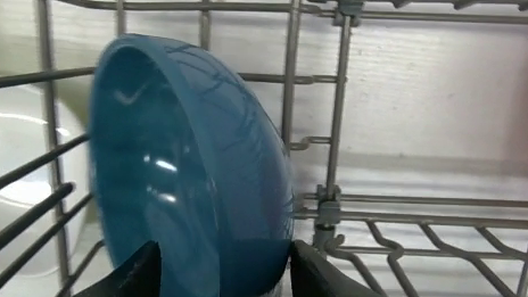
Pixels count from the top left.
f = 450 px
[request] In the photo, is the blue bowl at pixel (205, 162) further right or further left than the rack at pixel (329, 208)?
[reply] left
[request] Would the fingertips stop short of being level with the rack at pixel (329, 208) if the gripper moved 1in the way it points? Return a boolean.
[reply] true
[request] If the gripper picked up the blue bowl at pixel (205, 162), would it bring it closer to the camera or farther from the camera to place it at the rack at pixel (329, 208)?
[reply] farther
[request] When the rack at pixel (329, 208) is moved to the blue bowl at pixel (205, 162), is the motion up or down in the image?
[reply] up
